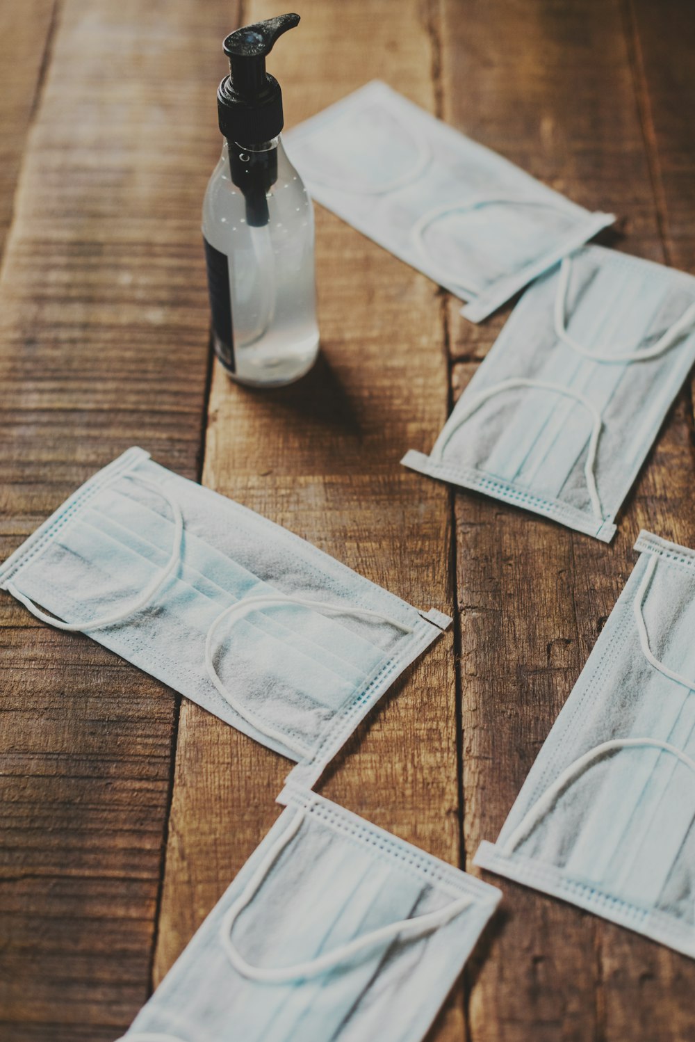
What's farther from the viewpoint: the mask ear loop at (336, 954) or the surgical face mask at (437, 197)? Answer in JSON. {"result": "surgical face mask"}
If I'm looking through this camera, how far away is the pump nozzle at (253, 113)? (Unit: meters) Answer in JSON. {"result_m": 0.62}
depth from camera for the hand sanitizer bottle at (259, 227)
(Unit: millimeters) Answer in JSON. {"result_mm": 671}
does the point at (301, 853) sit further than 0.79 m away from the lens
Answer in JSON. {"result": false}
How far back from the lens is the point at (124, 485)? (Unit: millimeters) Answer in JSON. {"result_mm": 702}
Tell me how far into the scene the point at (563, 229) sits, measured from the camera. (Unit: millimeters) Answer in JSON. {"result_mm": 800}
